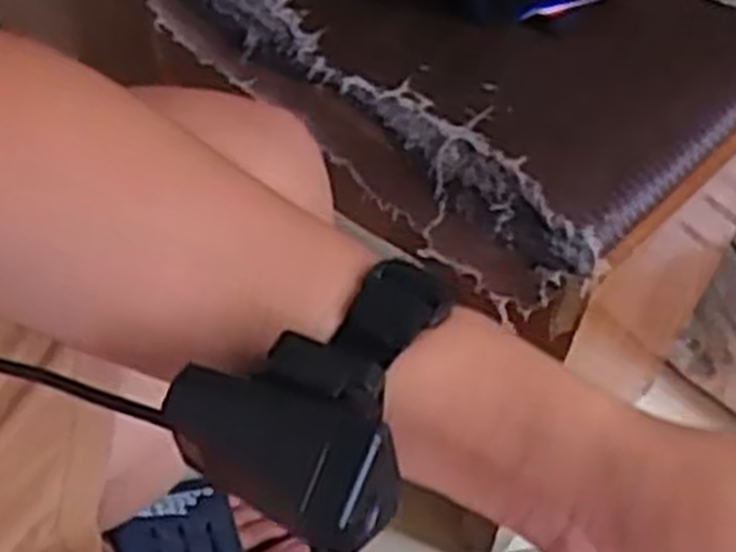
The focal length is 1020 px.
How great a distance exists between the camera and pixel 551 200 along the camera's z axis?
1.745 ft

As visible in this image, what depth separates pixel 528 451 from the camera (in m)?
0.30

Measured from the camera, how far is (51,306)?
340mm

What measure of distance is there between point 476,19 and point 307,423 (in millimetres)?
388

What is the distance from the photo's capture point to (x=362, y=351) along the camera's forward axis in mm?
302

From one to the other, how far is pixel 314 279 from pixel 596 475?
4.02 inches

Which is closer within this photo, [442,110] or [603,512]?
[603,512]

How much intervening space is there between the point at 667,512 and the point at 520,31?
390 millimetres

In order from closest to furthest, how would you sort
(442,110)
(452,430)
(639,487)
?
1. (639,487)
2. (452,430)
3. (442,110)

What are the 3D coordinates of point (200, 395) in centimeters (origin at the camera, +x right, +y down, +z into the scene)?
(-4.9, 3.4, 30.7)

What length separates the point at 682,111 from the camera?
0.57 meters

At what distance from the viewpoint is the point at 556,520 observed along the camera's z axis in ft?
1.00

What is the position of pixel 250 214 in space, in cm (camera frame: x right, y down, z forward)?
(-3.9, -2.1, 33.6)

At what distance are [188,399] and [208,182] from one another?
0.246 ft

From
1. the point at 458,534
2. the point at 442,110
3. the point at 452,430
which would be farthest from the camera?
the point at 458,534

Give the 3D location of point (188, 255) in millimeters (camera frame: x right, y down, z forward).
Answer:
(-56, -7, 326)

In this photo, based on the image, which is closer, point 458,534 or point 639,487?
point 639,487

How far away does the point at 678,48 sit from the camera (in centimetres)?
60.5

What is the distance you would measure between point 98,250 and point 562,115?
311 millimetres

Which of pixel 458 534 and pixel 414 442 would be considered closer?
pixel 414 442

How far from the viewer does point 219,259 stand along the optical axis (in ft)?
1.06

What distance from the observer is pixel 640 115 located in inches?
22.06

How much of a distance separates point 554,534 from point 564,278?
0.772 feet
